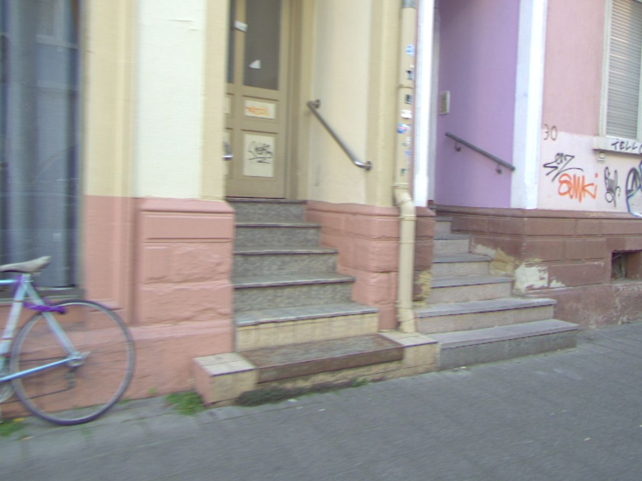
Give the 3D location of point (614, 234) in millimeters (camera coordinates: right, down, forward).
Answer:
(3377, -77, 6486)

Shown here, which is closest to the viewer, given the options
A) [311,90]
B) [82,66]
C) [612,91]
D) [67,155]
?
[82,66]

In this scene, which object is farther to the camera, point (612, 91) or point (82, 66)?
point (612, 91)

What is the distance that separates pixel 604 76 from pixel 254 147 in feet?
14.4

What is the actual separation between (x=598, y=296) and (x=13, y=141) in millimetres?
6033

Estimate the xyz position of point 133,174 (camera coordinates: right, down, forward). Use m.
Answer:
(-1.18, -0.40, 3.28)

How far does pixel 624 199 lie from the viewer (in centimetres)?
671

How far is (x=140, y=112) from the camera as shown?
128 inches

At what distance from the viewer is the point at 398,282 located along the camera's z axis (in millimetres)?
4453

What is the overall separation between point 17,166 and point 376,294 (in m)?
2.83

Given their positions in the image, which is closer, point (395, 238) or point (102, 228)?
point (102, 228)

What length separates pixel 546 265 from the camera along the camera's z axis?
18.8 ft

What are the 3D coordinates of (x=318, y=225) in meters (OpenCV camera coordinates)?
(-0.04, -0.13, 4.99)

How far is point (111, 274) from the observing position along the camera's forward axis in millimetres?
3242

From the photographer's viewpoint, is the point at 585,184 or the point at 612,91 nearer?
the point at 585,184

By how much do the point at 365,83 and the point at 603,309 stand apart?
3.97 m

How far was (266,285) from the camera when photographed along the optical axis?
409cm

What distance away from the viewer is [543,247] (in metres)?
5.64

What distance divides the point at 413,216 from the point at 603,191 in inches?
119

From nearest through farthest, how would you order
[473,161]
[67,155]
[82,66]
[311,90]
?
[82,66] → [67,155] → [311,90] → [473,161]

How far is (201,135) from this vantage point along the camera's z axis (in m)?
3.51

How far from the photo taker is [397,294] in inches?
175

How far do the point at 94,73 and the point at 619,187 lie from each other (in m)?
5.99
